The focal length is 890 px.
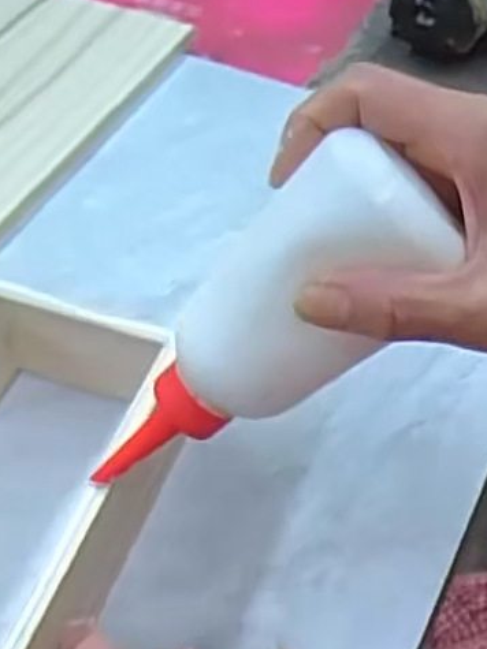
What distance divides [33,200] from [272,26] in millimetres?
250

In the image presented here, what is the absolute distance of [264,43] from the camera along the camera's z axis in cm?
66.4

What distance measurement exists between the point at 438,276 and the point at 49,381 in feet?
0.741

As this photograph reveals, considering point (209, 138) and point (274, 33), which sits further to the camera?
point (274, 33)

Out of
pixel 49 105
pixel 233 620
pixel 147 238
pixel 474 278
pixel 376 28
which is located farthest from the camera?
pixel 376 28

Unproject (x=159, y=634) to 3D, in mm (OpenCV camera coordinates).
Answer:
(-33, 125, 365)

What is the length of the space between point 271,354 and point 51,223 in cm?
25.5

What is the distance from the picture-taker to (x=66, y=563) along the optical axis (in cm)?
32.6

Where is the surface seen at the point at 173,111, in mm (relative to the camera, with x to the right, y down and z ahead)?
(-44, -135, 568)

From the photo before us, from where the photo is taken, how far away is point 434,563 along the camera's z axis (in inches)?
14.47

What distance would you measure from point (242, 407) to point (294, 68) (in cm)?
41.9

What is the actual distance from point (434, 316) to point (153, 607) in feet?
0.607

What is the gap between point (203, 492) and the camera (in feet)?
1.314

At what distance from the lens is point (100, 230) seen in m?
0.512

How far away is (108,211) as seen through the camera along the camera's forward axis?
52.0cm

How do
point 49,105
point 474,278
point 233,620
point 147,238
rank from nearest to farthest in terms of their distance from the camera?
1. point 474,278
2. point 233,620
3. point 147,238
4. point 49,105

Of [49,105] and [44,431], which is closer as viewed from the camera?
[44,431]

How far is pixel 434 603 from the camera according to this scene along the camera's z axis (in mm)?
359

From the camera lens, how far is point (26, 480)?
0.413m

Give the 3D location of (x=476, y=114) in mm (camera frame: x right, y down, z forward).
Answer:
(73, -66, 273)

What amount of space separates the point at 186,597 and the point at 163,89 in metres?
0.338

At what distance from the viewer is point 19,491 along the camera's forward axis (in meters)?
0.410

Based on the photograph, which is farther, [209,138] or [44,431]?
[209,138]
